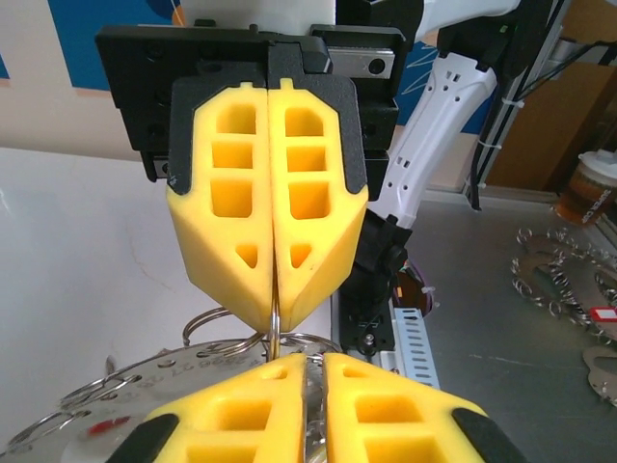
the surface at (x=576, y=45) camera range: 60.1 cm
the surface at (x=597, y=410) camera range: 45.3 cm
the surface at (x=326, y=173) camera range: 9.7 cm
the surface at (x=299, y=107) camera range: 10.4 cm
